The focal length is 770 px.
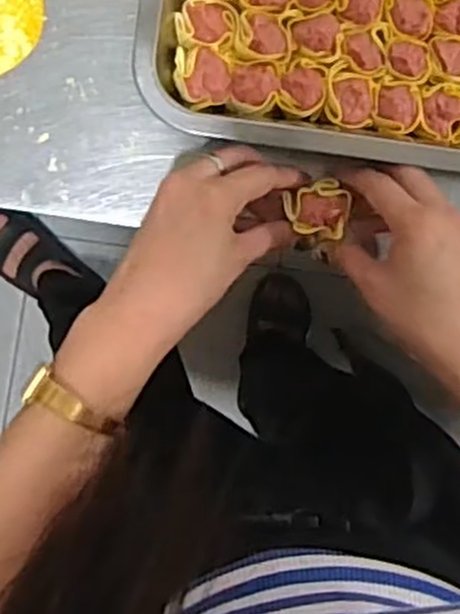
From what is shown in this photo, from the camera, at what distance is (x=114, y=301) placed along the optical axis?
0.413 m

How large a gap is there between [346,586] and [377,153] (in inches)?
9.10

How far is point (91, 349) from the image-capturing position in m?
0.401

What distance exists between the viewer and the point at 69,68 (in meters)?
0.463

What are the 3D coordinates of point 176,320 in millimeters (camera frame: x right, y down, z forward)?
(-27, 6, 411)

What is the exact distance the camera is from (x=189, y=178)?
0.411 metres

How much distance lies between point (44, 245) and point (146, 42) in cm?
82.6

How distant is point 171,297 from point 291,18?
0.179m

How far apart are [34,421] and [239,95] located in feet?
0.673

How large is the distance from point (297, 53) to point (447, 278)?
160 millimetres

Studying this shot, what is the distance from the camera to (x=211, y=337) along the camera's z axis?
4.338ft

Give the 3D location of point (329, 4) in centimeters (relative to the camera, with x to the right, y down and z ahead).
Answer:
(5.8, -17.9, 43.2)

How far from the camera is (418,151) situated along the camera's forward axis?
0.431m

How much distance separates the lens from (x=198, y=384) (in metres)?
1.316

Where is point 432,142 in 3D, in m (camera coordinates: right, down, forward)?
(0.123, -0.100, 0.446)

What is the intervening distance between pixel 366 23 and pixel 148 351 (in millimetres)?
228

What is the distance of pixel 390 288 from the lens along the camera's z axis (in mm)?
415

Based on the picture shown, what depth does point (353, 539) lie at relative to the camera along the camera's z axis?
39.4cm
